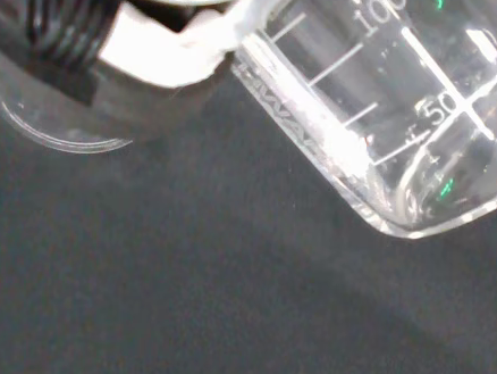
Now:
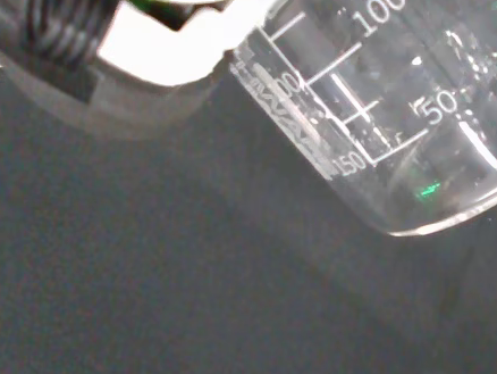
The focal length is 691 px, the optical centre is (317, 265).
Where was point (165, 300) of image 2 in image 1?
[256, 367]
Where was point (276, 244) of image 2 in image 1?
[369, 305]
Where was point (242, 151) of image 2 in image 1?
[326, 214]
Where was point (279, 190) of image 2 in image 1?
[368, 249]
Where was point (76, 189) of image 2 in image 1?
[164, 261]
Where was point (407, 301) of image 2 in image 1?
out of view
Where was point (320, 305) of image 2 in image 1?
[424, 366]
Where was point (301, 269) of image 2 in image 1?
[399, 330]
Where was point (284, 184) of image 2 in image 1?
[372, 243]
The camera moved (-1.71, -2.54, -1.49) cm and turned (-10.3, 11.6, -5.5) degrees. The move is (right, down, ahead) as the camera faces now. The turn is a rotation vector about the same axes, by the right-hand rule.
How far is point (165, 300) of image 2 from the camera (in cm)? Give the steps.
In image 1: (256, 367)
Lens distortion: small
Without the rotation = (256, 367) rotated by (10.3, -11.6, 5.5) degrees = (108, 230)
Shift in y = 230 - 300 = -70 px
Pixels from centre = 230 - 265 = -35 px
Depth = (focal length * move down - pixels from centre * move ahead) / shift = (691 * (-2.54) - (-35) * (-1.49)) / (-70) = (-1755.14 - 52.15) / (-70) = -1807.29 / (-70) = 25.8 cm
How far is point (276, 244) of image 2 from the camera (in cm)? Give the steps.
In image 1: (369, 305)
Lens distortion: small
Without the rotation = (369, 305) rotated by (10.3, -11.6, 5.5) degrees = (230, 178)
Shift in y = 178 - 244 = -66 px
Pixels from centre = 178 - 265 = -87 px
Depth = (focal length * move down - pixels from centre * move ahead) / shift = (691 * (-2.54) - (-87) * (-1.49)) / (-66) = (-1755.14 - 129.63) / (-66) = -1884.77 / (-66) = 28.6 cm
